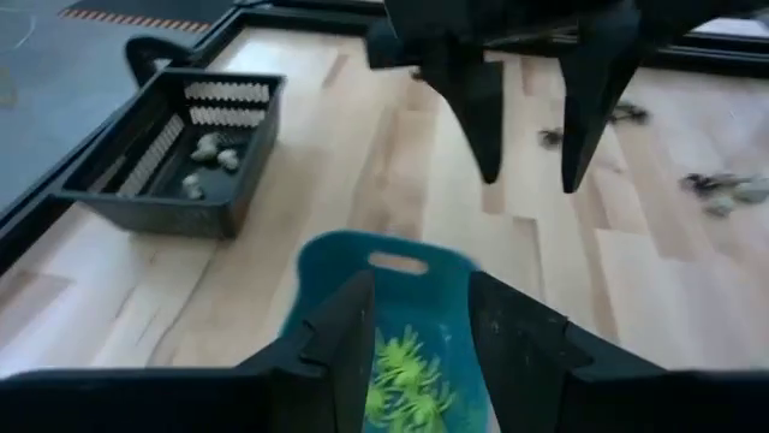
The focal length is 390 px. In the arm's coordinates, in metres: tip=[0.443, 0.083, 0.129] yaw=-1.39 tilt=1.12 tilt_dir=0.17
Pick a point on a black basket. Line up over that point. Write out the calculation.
Black basket: at (179, 156)
Spot straight below the gripper: (403, 430)
Gap right in the picture ≈ -0.187 m
Gap up in the picture ≈ 0.210 m
Picture right, in the arm's axes = (cos(yaw), sin(yaw)) = (cos(-1.39), sin(-1.39)) = (0.180, -0.984)
Picture up, in the arm's axes = (-sin(yaw), cos(yaw)) = (0.984, 0.180)
Move = gap right × picture right + gap up × picture up = -0.187 × (0.180, -0.984) + 0.210 × (0.984, 0.180) = (0.173, 0.222) m
Goal = tip + move = (0.443, 0.083) + (0.173, 0.222) = (0.616, 0.305) m
Distance to move = √(0.173² + 0.222²) = 0.281 m
Lined up before moving (within 0.02 m)? 0.281 ≥ 0.02, so no
